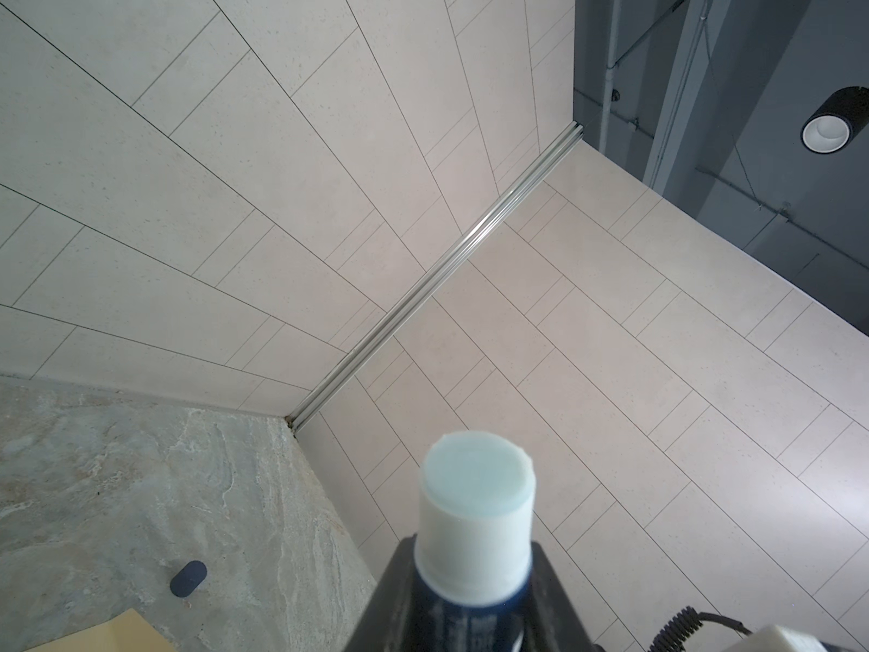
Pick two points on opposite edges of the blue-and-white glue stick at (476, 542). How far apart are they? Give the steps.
Physical size ≈ 2.4 cm
Edges: (416, 540), (530, 545)
Size in the image = sqrt((530 - 416)^2 + (545 - 540)^2) = 114 px
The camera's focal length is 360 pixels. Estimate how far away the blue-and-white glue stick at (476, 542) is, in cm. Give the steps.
Depth = focal length * physical size / size in the image = 360 * 2.4 / 114 = 7.6 cm
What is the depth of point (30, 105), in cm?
33.5
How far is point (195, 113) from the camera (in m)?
0.42
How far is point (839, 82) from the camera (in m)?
1.81
